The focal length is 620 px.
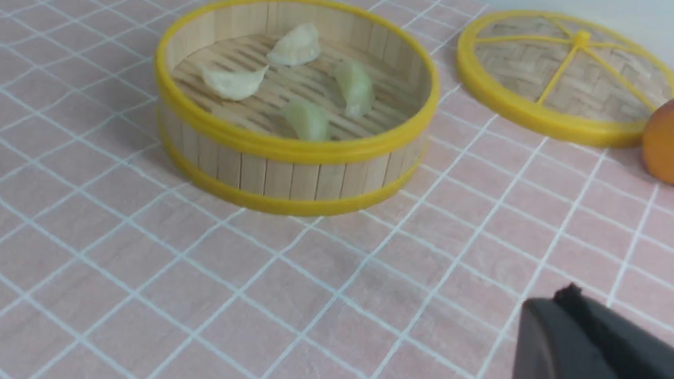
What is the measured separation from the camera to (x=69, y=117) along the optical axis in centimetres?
50.8

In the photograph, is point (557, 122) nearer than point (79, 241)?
No

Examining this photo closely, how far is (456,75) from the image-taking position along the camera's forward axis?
2.090ft

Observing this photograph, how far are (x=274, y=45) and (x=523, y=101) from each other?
235 mm

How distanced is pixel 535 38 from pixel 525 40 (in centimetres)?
1.1

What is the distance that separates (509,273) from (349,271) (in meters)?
0.114

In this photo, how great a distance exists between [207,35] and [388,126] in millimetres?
175

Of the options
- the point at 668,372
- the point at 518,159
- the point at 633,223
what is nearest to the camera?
the point at 668,372

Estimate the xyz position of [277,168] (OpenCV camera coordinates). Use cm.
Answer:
(-4.1, -1.5, 42.4)

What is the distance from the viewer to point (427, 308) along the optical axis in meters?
0.405

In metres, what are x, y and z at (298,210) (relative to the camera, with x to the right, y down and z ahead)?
(-0.029, 0.015, 0.452)

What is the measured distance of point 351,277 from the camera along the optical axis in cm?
41.7

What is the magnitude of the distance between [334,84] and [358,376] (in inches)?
11.00

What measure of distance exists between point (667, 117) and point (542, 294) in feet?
0.696

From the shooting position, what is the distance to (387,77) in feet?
1.854

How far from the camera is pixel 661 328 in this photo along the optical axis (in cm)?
42.0

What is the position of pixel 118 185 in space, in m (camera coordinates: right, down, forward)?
(-0.163, -0.003, 0.455)

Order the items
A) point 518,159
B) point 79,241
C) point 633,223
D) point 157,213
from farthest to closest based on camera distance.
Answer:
point 518,159 → point 633,223 → point 157,213 → point 79,241

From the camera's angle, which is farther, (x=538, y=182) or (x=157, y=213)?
(x=538, y=182)

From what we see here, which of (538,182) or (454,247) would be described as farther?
(538,182)

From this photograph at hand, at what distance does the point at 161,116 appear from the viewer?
47.4cm

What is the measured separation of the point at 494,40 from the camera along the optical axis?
64.9 centimetres

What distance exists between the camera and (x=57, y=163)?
1.522ft
